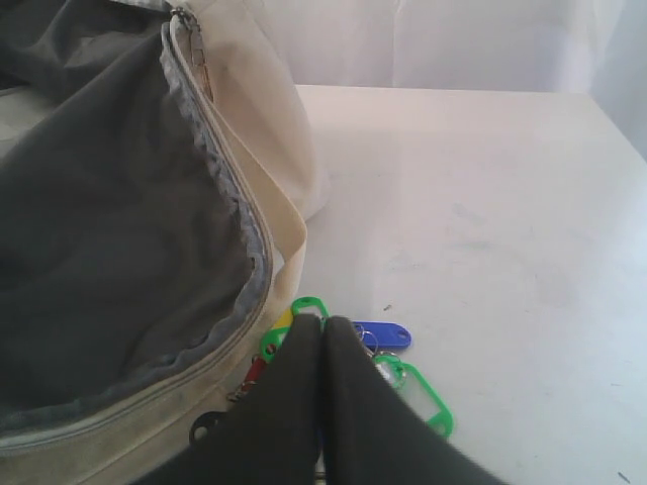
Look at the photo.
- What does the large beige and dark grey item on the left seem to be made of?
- It seems to be made of fabric.
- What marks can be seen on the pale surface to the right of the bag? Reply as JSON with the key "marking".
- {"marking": "faint smudges and a few small dark specks"}
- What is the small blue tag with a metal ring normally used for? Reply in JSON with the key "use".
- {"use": "labelling keys"}
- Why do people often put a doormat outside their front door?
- To wipe dirt off shoes
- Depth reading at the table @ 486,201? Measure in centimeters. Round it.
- 45 cm
